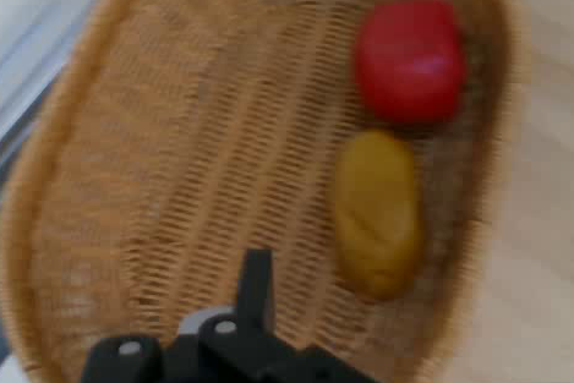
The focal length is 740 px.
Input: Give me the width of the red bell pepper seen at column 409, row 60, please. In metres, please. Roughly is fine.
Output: 0.06m wide.
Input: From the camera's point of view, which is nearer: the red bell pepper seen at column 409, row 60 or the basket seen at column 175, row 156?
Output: It looks like the red bell pepper is nearer.
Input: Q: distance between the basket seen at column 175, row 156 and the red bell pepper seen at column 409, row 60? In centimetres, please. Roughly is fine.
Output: That's roughly 17cm.
